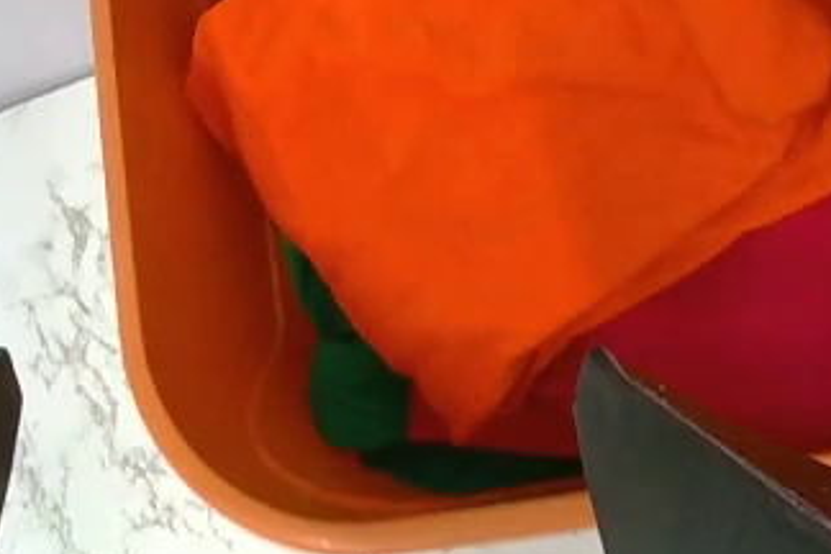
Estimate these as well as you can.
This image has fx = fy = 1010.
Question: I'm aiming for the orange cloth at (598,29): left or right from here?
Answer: Right.

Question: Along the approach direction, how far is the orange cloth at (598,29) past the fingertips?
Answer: Around 13.9 centimeters.

